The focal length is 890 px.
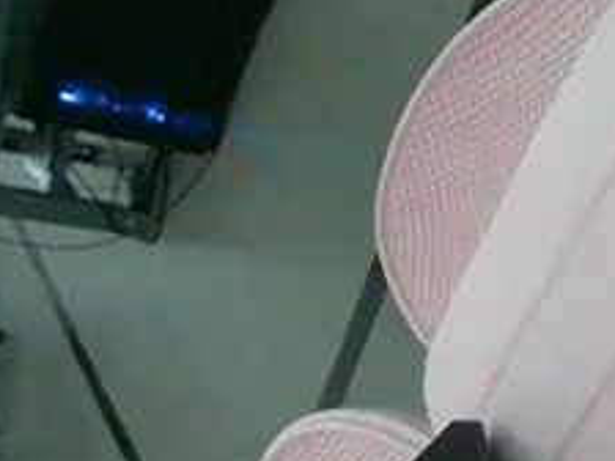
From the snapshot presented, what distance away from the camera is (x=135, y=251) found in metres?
2.743

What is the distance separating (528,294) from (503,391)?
0.013 meters

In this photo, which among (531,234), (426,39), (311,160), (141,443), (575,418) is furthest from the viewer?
(141,443)

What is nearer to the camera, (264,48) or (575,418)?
(575,418)

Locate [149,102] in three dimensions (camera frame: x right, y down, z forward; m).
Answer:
(-0.369, -0.303, 2.292)

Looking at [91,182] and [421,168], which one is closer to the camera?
[421,168]

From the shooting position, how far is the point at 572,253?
103mm

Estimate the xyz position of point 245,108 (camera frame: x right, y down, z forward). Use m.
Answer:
(-0.140, -0.296, 2.285)

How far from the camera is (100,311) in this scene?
293.3 cm

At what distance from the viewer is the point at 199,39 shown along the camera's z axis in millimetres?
2258

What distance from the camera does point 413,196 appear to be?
163 mm

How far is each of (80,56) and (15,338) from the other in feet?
5.539

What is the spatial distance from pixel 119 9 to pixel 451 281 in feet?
7.000

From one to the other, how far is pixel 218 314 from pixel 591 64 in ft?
7.180

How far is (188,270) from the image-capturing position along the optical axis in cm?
245.3

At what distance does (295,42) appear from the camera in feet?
6.937

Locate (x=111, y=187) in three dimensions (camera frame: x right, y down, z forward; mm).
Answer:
(-549, -115, 2714)

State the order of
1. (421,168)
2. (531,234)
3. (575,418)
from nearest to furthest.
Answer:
1. (575,418)
2. (531,234)
3. (421,168)

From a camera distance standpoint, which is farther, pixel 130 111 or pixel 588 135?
pixel 130 111

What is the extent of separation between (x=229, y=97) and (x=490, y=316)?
7.409 feet

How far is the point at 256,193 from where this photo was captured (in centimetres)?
218.5

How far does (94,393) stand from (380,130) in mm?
1509

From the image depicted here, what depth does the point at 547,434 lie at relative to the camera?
95 millimetres
